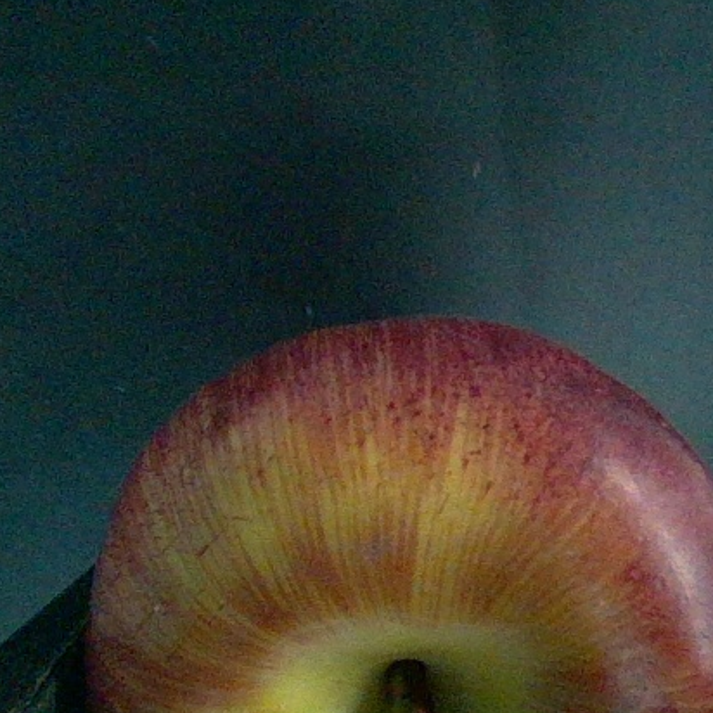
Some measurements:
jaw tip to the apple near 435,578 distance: 4.0 cm.
